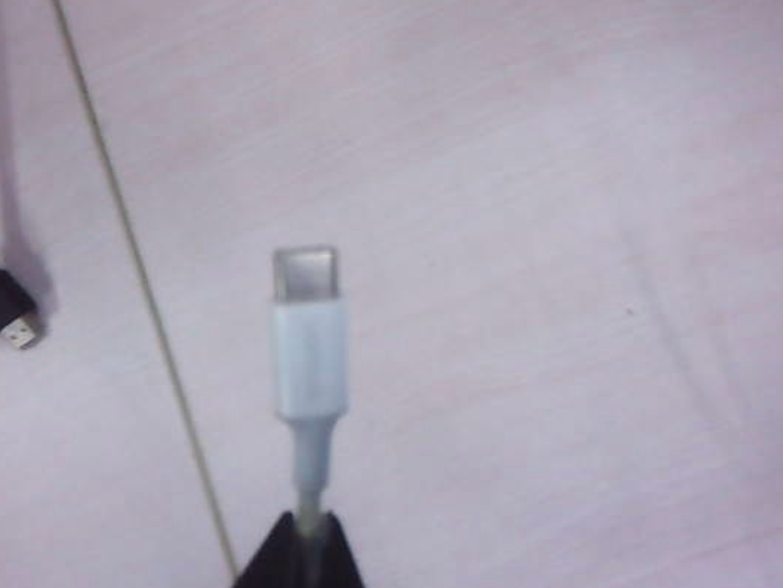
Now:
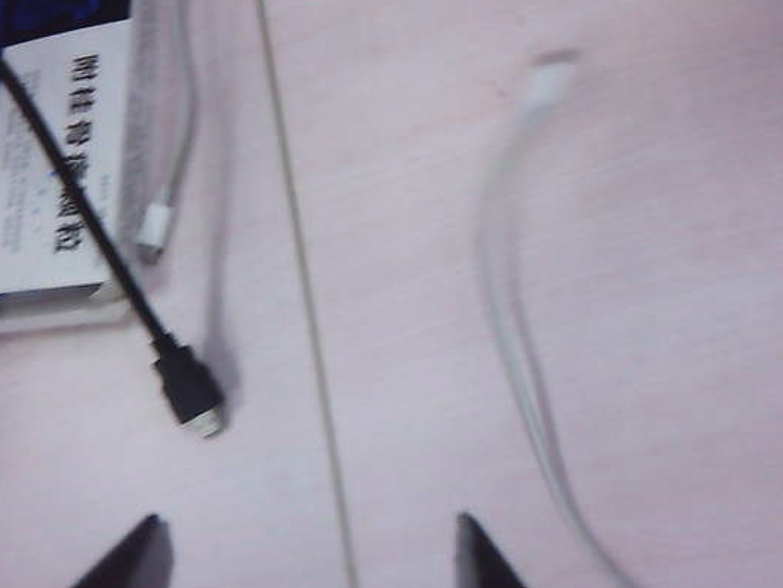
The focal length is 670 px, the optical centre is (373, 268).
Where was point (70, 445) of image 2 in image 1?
out of view
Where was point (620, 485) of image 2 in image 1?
[449, 323]
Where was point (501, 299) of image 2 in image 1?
[318, 159]
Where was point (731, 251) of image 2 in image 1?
[535, 79]
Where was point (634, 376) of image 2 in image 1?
[454, 217]
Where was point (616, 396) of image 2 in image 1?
[439, 239]
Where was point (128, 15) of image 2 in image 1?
out of view
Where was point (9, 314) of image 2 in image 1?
out of view
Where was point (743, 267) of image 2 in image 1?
[547, 94]
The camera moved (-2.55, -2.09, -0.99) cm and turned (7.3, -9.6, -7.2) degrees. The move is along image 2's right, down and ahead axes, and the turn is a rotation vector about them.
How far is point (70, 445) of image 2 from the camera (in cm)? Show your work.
Match in image 1: out of view, so can't triangulate
Depth ≈ 30.9 cm
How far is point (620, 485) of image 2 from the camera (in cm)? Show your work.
Match in image 1: (449, 323)
Lens distortion: small
Corrected for the turn = (449, 323) rotated by (-7.3, 9.6, 7.2) degrees = (555, 431)
Disparity in x = 555 - 620 = -65 px
Pixels from centre = 555 - 373 = 182 px
Depth = (focal length × move right - pixels from centre × move ahead) / disparity = (670 × (-2.55) - 182 × (-0.99)) / (-65) = (-1708.5 - (-180.18)) / (-65) = -1528.32 / (-65) = 23.5 cm
